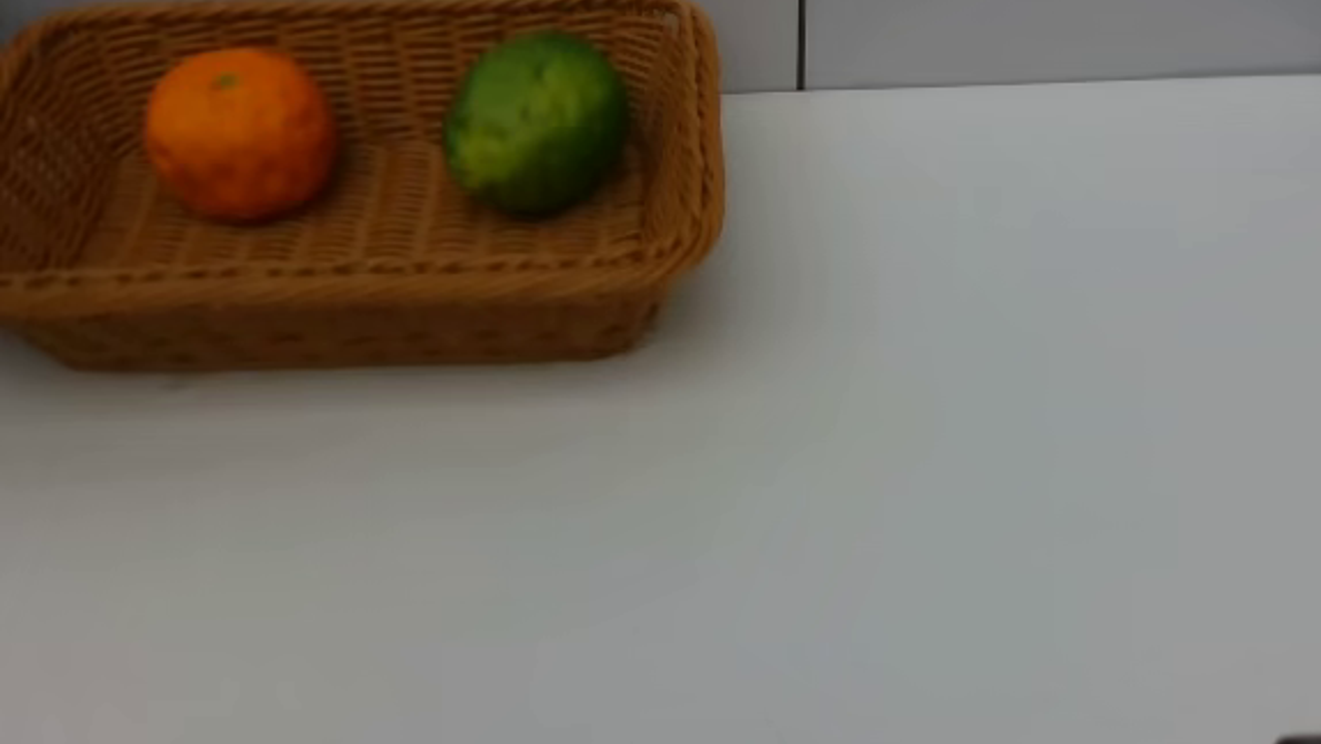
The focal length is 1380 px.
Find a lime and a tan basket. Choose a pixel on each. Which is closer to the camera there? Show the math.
Lime: at (539, 114), depth ~ 55.9 cm
Tan basket: at (396, 272), depth ~ 49.1 cm
Depths: 49.1 < 55.9
Answer: tan basket
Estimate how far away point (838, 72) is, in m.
0.69
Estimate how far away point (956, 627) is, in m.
0.46
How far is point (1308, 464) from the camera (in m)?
0.51
